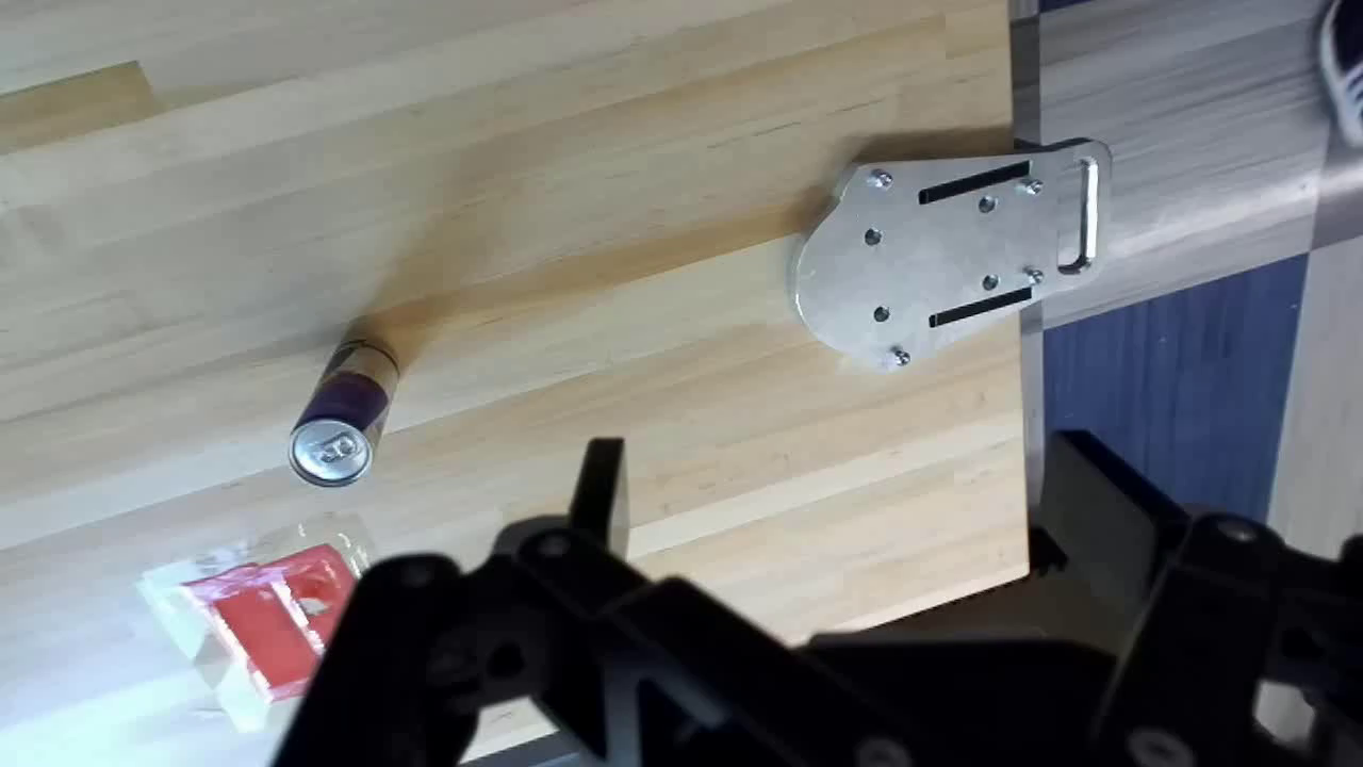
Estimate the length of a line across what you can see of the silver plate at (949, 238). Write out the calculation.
Real span ≈ 15.8 cm
Edge pixels: (943, 159), (964, 336)
Apparent span = √((964 - 943)² + (336 - 159)²) = 178 px
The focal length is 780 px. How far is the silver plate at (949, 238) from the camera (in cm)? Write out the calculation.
Distance from the camera = focal length · real span / apparent span = 780 · 15.8 / 178 = 69.2 cm
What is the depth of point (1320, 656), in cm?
11.3
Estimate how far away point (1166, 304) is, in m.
1.727
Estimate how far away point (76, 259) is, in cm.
54.3
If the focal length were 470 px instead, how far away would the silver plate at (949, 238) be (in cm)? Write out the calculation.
Distance from the camera = focal length · real span / apparent span = 470 · 15.8 / 178 = 41.7 cm
